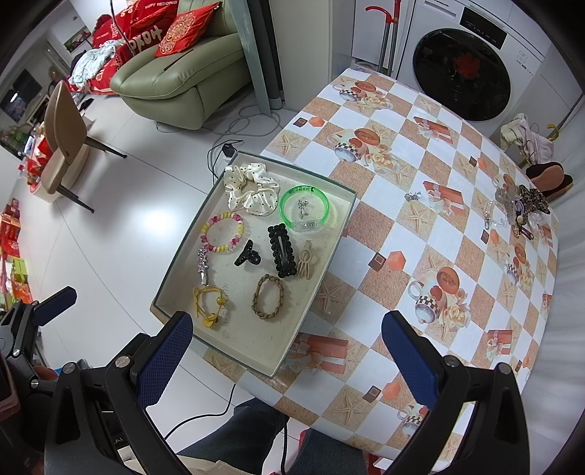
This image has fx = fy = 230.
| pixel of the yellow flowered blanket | can't see any yellow flowered blanket |
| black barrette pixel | 281,250 |
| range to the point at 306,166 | 37.3 cm |
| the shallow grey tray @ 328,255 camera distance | 33.0 cm |
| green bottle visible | no |
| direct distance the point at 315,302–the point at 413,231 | 19.8 cm |
